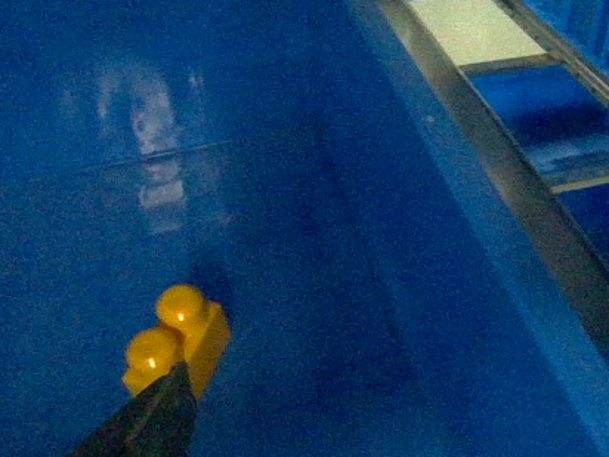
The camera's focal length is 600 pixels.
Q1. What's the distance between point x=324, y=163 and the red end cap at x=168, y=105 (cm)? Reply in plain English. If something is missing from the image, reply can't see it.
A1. can't see it

Q2. How far off is the yellow block from whoever took this picture (cm)? Reply in plain English. If something is missing from the image, reply can't see it.
A2. 34.3 cm from the camera.

